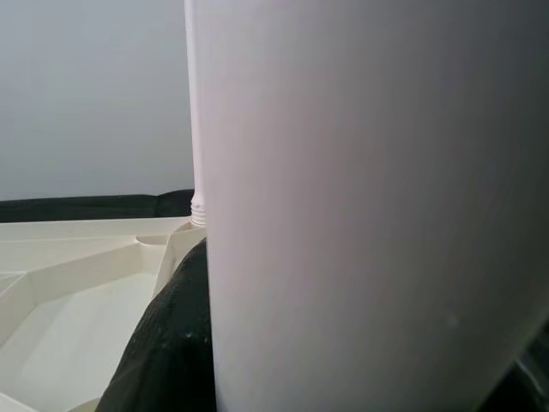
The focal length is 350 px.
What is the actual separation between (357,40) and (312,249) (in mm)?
31

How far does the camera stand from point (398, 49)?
1.85 inches

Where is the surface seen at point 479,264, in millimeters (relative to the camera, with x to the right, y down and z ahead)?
(33, 10, 55)

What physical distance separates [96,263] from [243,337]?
335 mm

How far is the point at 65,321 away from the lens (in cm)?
29.1

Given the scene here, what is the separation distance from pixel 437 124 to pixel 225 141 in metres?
0.033

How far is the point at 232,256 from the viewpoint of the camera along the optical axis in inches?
2.46

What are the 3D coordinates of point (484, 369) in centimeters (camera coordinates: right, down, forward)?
(3.7, 3.0, 6.2)

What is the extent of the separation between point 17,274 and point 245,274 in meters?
0.365

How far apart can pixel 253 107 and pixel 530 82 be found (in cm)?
3.9

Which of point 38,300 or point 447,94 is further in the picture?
point 38,300

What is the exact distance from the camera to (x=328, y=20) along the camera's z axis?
0.047 metres

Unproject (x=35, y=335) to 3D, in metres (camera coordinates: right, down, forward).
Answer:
(-0.190, 0.105, 0.275)

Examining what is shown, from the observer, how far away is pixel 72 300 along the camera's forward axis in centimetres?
31.8

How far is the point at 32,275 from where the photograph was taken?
329 millimetres

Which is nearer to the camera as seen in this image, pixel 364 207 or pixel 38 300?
pixel 364 207

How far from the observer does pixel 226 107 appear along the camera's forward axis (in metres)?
0.059

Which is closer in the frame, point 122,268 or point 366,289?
point 366,289

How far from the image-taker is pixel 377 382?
6.1 centimetres

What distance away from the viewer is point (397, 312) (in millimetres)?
57
